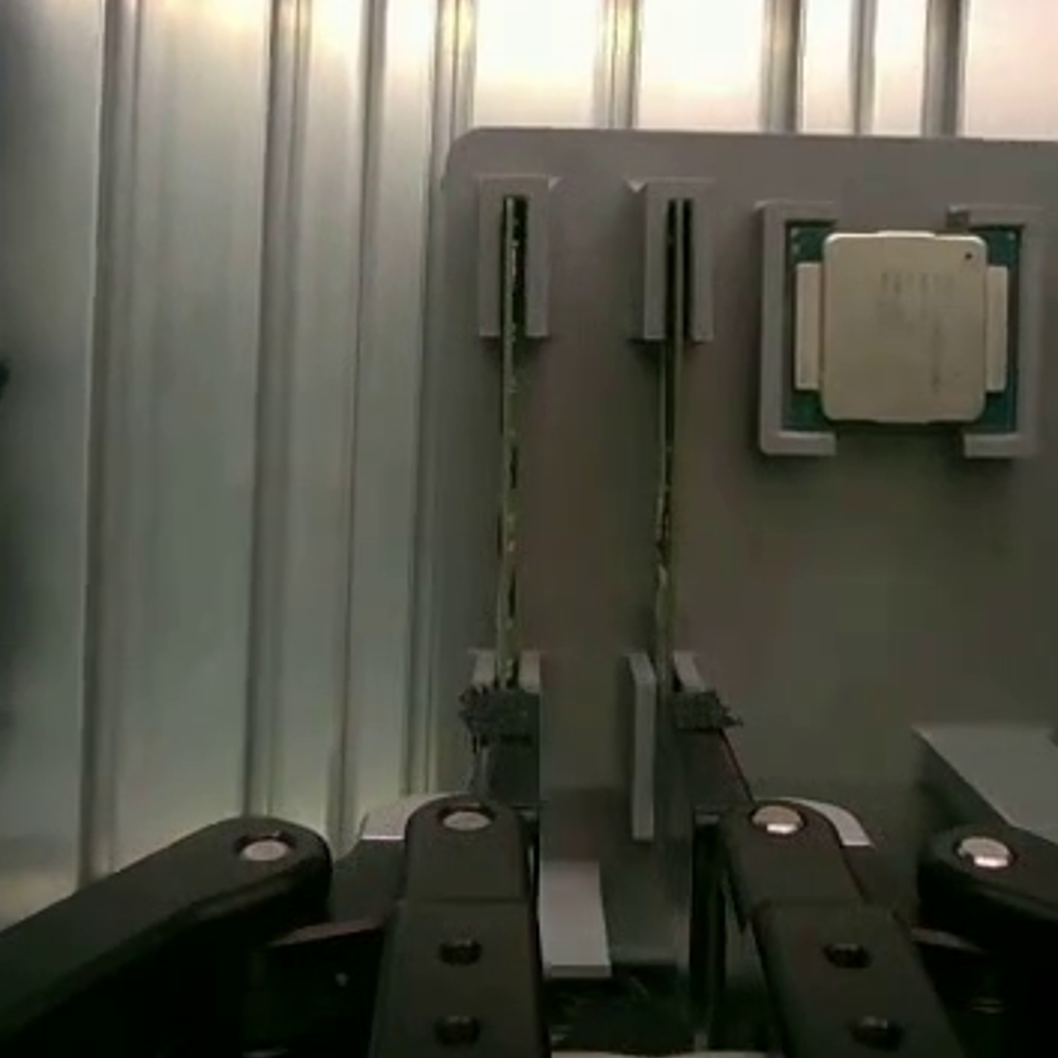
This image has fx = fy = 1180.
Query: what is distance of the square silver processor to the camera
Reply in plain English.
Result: That's 0.268 m.
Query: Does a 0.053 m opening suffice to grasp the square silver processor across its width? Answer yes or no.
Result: yes
